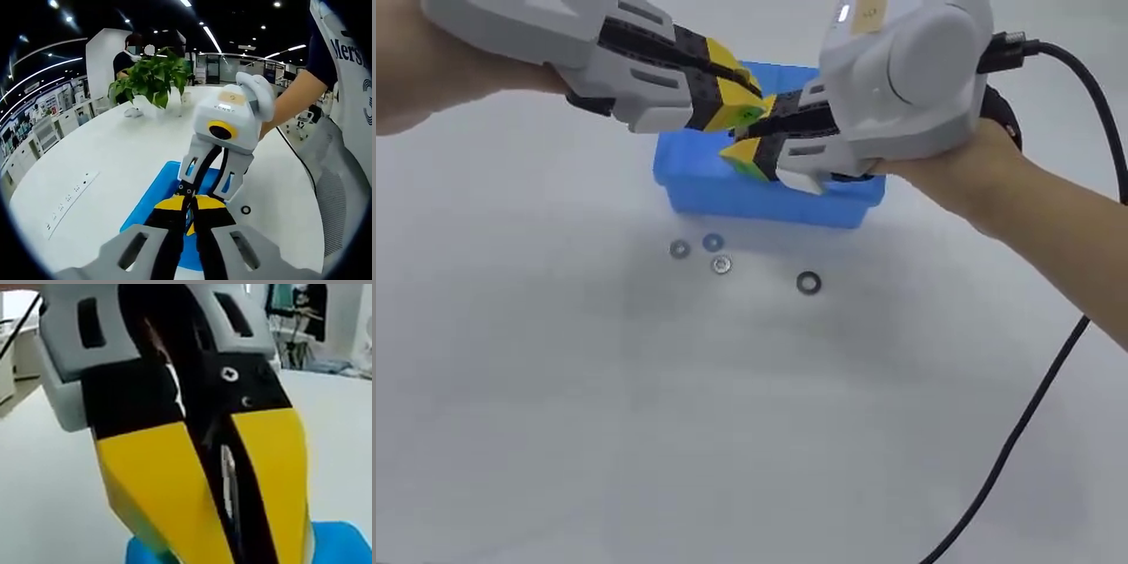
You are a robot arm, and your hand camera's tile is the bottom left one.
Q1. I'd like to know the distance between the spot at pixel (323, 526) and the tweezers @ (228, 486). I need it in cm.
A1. 10.2 centimeters.

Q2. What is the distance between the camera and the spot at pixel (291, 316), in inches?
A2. 71.1 inches.

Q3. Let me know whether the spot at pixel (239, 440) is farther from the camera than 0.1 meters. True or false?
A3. False.

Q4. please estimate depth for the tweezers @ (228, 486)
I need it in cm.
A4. 7.5 centimeters.

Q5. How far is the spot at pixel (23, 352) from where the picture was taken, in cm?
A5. 366.5 centimeters.

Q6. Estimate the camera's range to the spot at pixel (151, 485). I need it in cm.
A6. 6.5 centimeters.

